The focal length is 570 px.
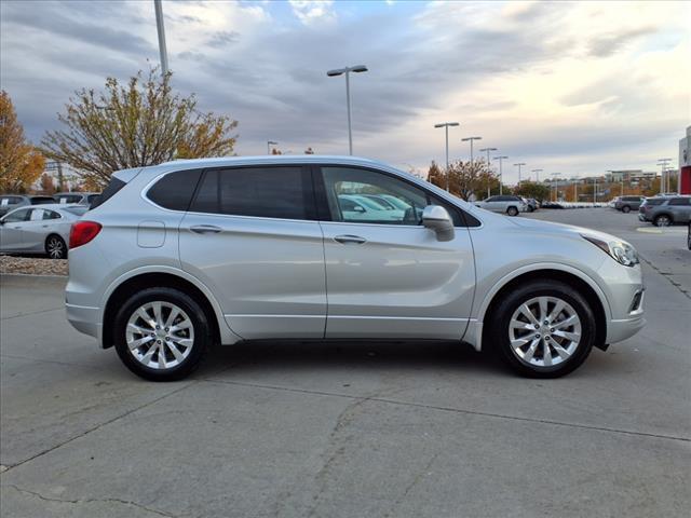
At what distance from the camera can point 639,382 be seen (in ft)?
14.9

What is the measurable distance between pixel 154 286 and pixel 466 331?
2.60 meters

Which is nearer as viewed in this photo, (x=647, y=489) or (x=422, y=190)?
(x=647, y=489)

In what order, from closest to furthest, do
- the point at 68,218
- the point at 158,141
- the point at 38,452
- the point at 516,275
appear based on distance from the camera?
the point at 38,452
the point at 516,275
the point at 158,141
the point at 68,218

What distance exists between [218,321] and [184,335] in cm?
32

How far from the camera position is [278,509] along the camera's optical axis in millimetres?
2836

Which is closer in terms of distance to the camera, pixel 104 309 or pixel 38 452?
pixel 38 452

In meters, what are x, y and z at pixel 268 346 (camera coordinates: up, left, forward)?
(-0.90, 0.79, 5.88)

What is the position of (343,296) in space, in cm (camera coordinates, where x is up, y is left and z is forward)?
(-30, 1, 461)

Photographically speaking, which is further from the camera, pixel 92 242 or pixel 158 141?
pixel 158 141

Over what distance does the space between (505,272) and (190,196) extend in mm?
2651

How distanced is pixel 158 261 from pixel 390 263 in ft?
6.17

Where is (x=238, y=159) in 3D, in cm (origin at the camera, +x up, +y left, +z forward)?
(85, 91, 489)

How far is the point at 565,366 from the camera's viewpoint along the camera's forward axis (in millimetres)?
4527

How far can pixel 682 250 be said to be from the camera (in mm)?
15164

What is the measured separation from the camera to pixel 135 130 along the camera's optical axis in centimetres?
1201

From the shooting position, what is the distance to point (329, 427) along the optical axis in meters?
3.75

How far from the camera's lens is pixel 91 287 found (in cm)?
477

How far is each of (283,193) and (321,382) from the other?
158cm

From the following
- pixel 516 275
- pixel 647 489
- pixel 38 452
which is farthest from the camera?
pixel 516 275

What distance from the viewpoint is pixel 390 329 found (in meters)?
4.61

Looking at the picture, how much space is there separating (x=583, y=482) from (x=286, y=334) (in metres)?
2.51

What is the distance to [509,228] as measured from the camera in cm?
459
